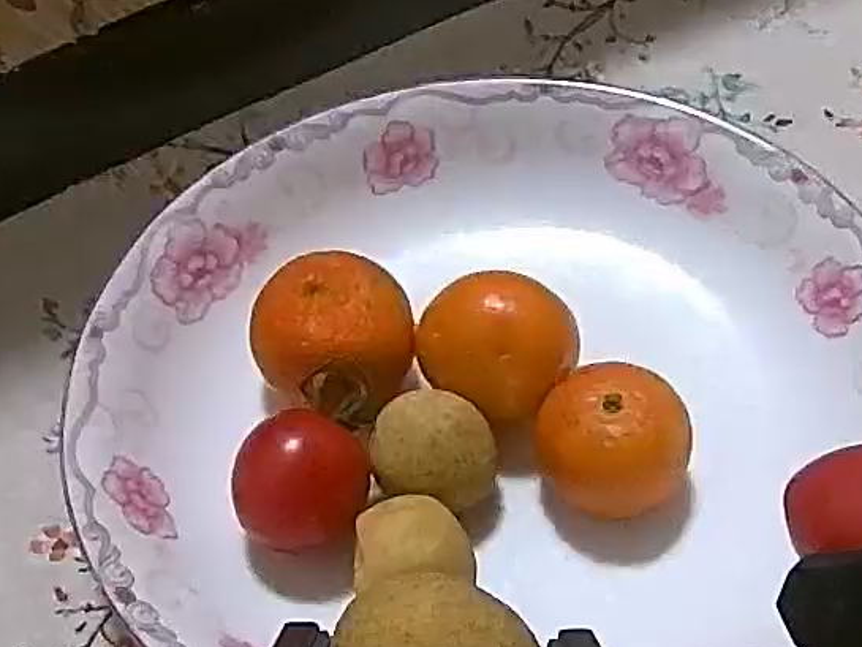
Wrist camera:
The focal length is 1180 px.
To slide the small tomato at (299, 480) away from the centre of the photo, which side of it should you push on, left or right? right
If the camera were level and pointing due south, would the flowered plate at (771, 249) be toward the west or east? west
